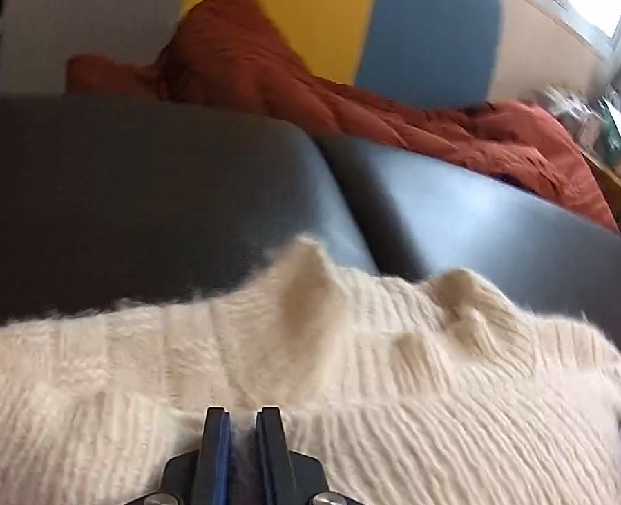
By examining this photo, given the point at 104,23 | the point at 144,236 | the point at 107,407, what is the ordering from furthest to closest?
1. the point at 104,23
2. the point at 144,236
3. the point at 107,407

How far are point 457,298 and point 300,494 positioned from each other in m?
0.170

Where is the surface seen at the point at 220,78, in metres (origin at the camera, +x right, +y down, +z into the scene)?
(-0.115, -0.242, 0.543)

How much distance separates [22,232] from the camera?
0.184 m

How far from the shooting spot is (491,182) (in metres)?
0.471

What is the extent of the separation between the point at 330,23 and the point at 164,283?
0.805 metres

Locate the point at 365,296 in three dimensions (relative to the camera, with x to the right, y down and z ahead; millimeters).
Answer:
(28, 22, 212)

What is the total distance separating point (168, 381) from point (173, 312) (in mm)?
37

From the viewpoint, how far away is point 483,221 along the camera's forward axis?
1.217 feet

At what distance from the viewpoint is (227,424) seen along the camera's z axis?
10.8 cm

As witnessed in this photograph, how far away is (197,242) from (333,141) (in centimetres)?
22.3

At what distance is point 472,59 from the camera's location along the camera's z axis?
3.009 feet

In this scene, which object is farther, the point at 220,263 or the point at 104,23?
the point at 104,23

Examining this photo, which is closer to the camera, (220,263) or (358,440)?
(358,440)

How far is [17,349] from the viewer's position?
0.126m

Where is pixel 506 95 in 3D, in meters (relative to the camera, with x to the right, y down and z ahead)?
(0.706, -0.562, 1.320)

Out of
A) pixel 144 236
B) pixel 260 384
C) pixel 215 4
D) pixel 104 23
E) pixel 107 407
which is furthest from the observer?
pixel 104 23

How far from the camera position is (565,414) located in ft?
0.548

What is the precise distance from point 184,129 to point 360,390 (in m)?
0.261

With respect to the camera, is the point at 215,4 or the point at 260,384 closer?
the point at 260,384

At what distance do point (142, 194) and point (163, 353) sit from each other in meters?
0.127

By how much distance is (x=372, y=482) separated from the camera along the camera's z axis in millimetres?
115

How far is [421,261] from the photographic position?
0.279 metres
